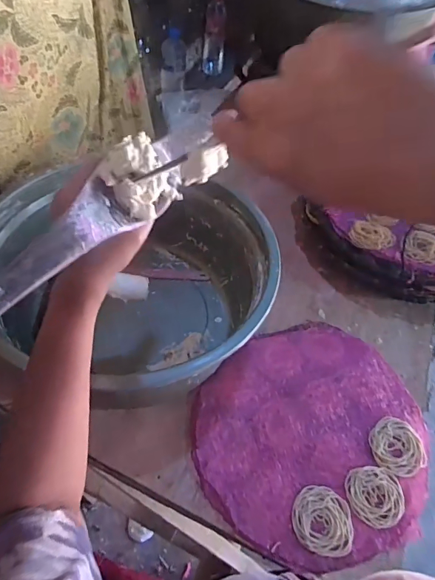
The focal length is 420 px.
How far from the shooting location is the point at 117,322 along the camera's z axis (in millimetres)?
696

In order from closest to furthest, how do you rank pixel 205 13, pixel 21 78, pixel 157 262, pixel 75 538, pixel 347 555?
pixel 75 538
pixel 347 555
pixel 21 78
pixel 157 262
pixel 205 13

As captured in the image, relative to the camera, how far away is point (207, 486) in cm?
55.0

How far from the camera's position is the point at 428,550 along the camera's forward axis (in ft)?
4.573

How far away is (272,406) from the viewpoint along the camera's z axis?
2.063ft

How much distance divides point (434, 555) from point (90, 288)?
158.5cm

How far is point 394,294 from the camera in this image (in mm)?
770

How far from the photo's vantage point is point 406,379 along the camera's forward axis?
2.264 ft

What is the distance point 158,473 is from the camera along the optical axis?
1.839 ft

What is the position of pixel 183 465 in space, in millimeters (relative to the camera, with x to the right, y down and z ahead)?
(-46, 242, 572)

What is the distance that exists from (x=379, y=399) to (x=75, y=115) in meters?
0.703

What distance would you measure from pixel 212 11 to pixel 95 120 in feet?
2.343

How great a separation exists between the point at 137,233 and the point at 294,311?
0.435m

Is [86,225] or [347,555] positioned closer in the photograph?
[86,225]

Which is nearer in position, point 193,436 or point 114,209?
point 114,209

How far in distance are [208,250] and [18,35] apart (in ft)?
1.383

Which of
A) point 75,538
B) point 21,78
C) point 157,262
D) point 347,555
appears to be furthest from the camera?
point 157,262

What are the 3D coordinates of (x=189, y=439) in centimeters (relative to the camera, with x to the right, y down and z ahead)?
(-4.0, 21.6, 59.9)

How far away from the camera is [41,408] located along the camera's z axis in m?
0.383

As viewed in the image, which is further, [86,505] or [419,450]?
[86,505]

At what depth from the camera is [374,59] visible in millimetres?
182

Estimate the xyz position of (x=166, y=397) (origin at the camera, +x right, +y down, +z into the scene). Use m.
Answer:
(-0.078, 0.167, 0.643)

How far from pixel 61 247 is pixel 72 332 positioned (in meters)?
0.111
